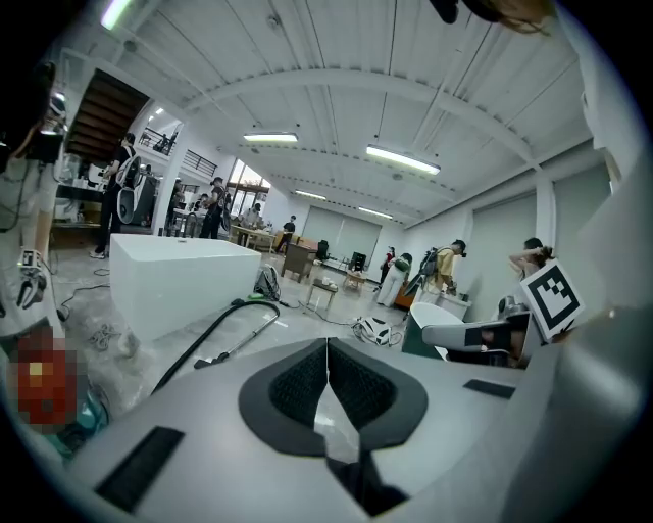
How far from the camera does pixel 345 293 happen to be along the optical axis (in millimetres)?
3488

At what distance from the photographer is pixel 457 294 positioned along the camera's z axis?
1.930 m

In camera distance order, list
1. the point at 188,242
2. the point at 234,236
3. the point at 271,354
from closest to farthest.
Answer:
the point at 271,354 → the point at 188,242 → the point at 234,236

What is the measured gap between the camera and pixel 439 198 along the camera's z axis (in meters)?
3.234

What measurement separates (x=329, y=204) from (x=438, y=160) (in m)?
4.000

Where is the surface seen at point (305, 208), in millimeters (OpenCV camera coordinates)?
(-738, -1982, 5523)

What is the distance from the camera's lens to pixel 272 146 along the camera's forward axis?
3.230m

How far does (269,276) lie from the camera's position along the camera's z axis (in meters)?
2.065

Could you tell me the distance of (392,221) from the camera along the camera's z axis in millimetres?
5395

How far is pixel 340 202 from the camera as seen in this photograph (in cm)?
528.5

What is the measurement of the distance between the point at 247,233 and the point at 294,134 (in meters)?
2.597

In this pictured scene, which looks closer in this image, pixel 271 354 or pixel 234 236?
pixel 271 354

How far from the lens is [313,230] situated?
573.3cm

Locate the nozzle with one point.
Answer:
[210, 360]

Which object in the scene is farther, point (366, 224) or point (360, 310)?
point (366, 224)

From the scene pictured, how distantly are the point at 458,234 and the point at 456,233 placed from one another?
8.1 centimetres

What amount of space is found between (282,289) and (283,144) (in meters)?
3.322

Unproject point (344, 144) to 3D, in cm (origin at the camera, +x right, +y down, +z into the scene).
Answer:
(37.0, -230.5, 257.6)
